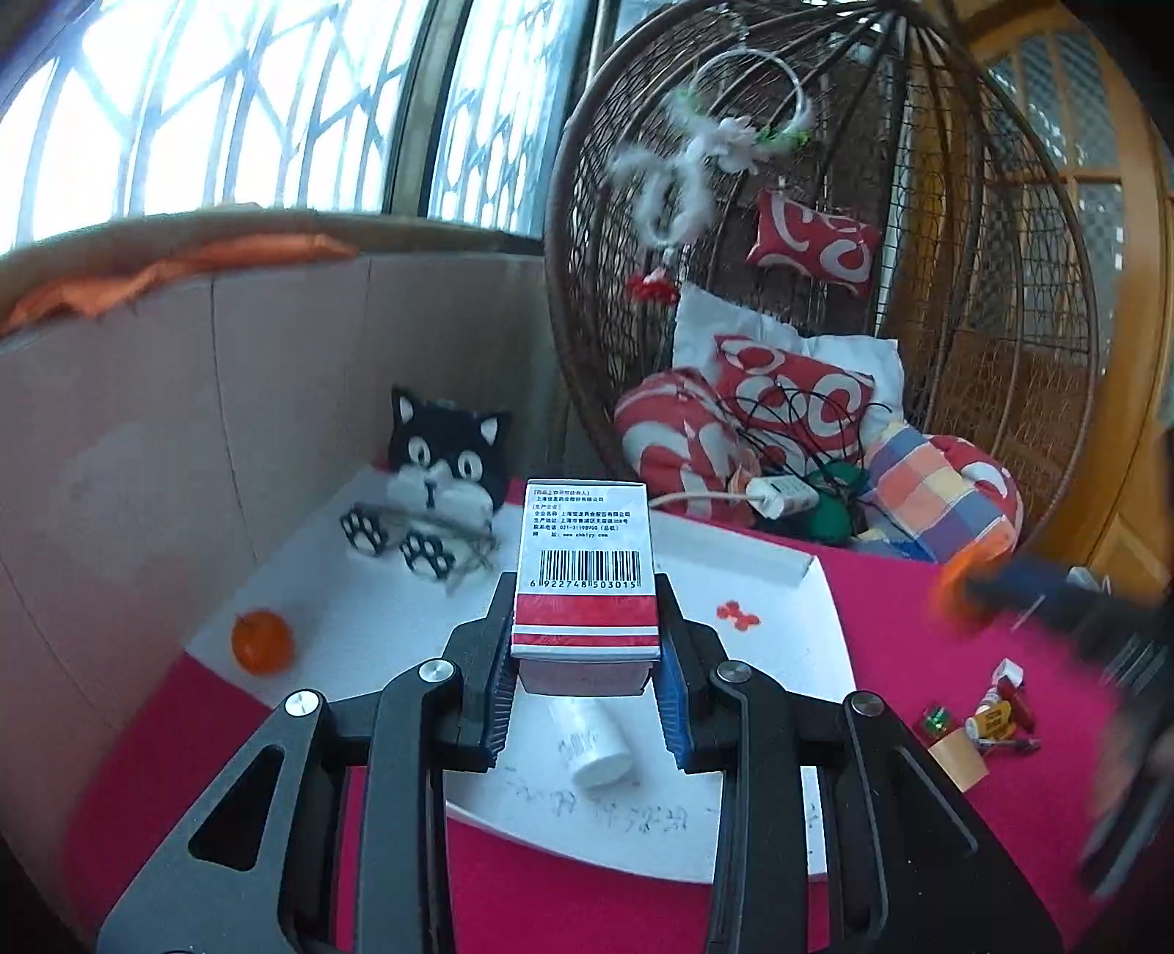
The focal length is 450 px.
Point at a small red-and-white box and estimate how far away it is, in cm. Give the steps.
Location: (585, 604)
Opposite edges: (516, 587), (654, 587)
Size in pixels = 654 - 516 = 138 px
Real size ≈ 3.1 cm
Distance from the camera = focal length · real size / size in pixels = 450 · 3.1 / 138 = 10.1 cm
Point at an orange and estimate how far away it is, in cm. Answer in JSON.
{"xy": [263, 641], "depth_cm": 22.2}
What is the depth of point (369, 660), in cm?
26.7
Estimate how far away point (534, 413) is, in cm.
115.3
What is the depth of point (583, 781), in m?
0.21
